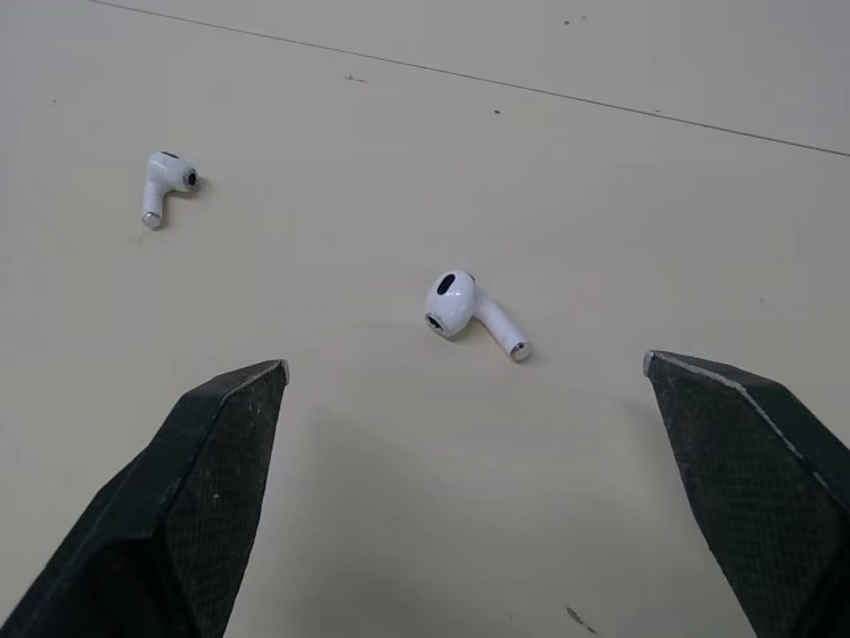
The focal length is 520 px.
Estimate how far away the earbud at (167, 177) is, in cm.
16.7
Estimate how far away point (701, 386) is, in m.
0.084
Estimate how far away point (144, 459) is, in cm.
6.3
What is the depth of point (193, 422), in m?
0.069
